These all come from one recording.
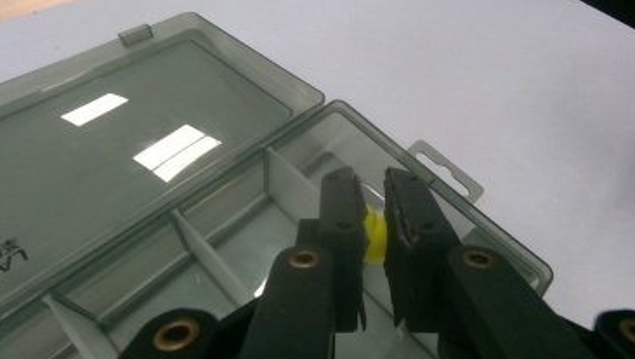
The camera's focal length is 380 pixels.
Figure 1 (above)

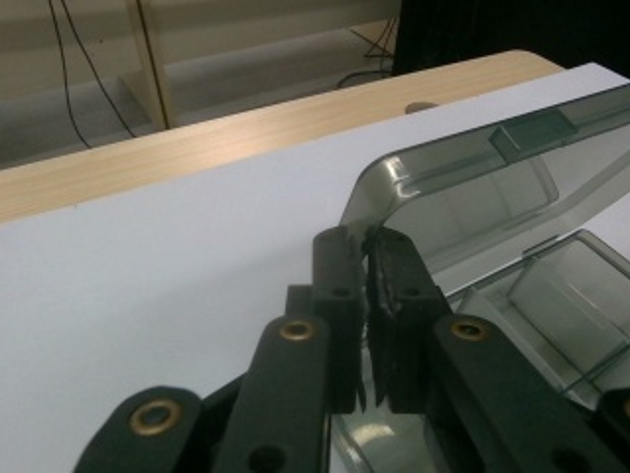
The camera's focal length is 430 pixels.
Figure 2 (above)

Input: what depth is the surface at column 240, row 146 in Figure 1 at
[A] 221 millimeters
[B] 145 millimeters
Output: A
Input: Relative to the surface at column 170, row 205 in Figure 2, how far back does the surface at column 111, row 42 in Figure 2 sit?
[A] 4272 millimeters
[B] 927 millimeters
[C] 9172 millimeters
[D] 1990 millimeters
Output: B
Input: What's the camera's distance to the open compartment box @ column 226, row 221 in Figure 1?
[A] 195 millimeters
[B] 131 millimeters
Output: A
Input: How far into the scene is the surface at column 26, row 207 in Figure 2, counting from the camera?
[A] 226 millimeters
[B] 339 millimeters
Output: B
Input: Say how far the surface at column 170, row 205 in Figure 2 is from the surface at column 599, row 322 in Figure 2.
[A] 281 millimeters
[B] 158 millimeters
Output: A
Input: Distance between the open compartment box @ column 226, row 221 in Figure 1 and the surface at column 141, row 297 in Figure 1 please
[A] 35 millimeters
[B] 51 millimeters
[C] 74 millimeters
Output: B
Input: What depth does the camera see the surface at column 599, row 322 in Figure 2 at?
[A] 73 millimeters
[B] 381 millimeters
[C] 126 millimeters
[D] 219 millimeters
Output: D
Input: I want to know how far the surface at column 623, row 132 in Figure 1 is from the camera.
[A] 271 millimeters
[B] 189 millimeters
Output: A
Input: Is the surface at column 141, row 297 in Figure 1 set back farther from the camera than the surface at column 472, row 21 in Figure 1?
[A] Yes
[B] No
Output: B
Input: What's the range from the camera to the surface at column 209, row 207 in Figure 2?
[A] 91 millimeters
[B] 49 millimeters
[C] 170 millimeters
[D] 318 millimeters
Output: D
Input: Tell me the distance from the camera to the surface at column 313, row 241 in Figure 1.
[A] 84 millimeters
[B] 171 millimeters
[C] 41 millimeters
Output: A
